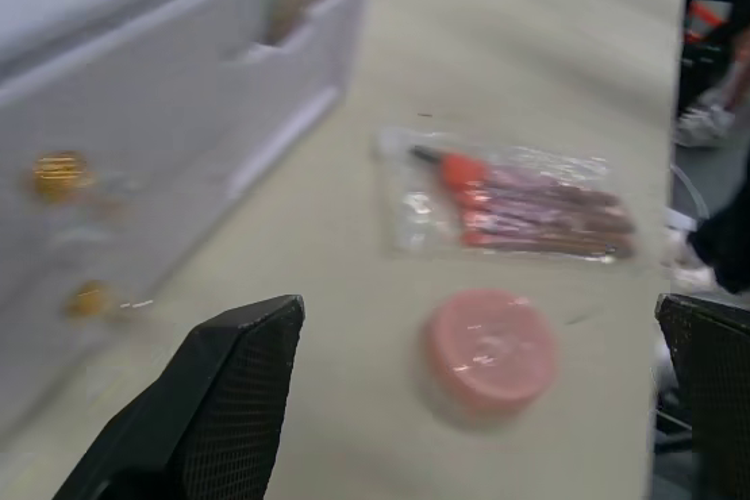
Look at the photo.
Please tell me the depth of the gold knob at (x=61, y=173) as seen from the camera. In millimeters, please. A rough figure will do.

126

Hey, how wide's the gold knob at (x=61, y=173), in millimeters? A rough figure will do.

14

